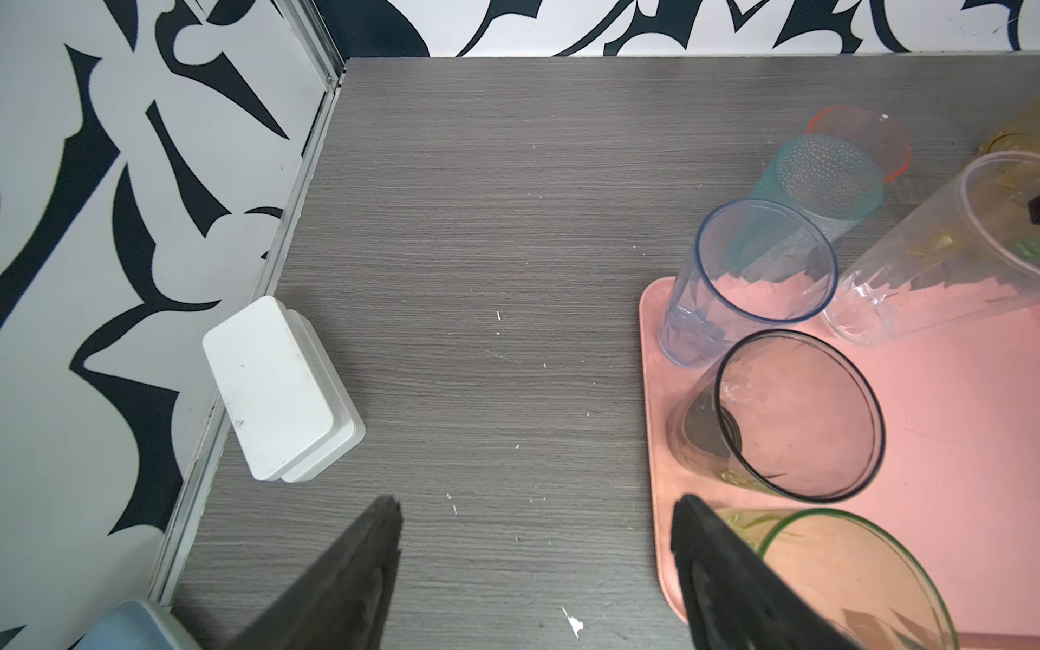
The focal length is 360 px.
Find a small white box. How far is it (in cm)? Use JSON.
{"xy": [298, 425], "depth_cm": 28.2}
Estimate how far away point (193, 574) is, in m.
0.295
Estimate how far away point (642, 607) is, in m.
0.276
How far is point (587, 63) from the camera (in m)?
0.507
